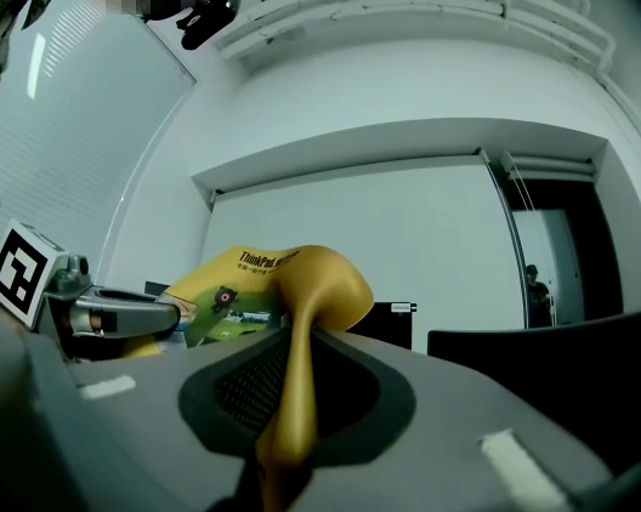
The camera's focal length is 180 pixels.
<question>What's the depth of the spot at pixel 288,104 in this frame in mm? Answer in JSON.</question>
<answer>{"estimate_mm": 696}</answer>
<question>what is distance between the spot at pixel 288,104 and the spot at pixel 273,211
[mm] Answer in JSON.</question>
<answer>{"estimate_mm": 536}</answer>
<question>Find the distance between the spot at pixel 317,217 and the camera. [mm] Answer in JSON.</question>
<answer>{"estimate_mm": 656}</answer>
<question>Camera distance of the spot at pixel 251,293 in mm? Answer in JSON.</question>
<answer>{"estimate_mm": 179}</answer>
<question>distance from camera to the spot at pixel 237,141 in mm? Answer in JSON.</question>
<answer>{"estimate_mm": 714}</answer>
